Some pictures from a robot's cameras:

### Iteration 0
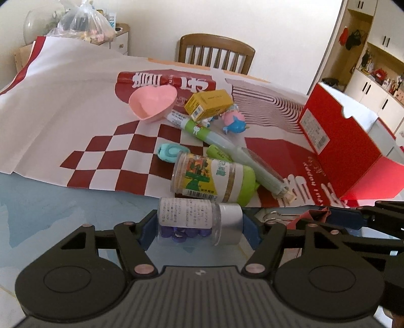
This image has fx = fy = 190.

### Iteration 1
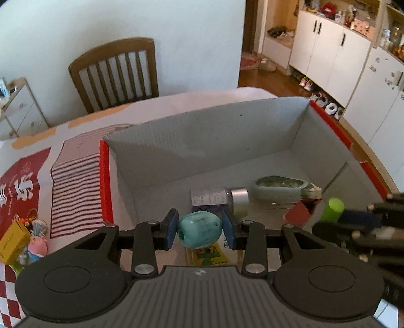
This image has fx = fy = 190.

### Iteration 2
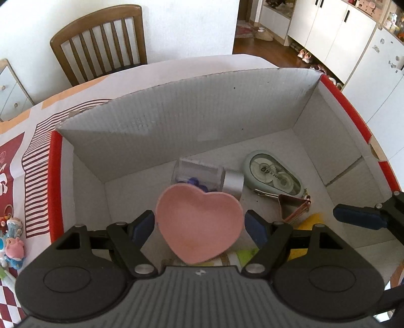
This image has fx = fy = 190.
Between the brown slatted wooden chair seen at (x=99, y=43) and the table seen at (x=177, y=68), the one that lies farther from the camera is the brown slatted wooden chair.
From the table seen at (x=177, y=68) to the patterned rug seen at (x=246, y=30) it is 92.6 in.
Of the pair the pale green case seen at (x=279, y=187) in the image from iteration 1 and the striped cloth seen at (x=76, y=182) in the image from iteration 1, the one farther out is the striped cloth.
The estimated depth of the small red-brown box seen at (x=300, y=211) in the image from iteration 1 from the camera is 7.7 in.
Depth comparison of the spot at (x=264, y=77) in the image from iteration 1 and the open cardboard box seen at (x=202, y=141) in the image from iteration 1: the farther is the spot at (x=264, y=77) in the image from iteration 1.
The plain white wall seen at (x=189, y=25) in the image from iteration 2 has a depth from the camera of 31.0 in.
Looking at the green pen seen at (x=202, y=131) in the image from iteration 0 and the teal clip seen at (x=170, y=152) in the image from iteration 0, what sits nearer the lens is the teal clip.
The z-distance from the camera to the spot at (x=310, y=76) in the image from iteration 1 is 67.4 in.
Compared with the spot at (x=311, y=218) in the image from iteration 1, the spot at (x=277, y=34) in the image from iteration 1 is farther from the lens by 69.3 in.
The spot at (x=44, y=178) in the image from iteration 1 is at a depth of 10.1 in.
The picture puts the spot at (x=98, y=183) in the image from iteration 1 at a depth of 10.3 in.
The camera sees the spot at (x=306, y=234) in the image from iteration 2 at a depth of 3.3 in.
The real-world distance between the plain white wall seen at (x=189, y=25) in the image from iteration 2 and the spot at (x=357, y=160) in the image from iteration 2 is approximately 39.6 in.
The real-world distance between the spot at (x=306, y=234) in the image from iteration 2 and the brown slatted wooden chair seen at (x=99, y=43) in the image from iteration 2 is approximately 41.1 in.
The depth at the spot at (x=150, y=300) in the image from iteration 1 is 1.7 in.
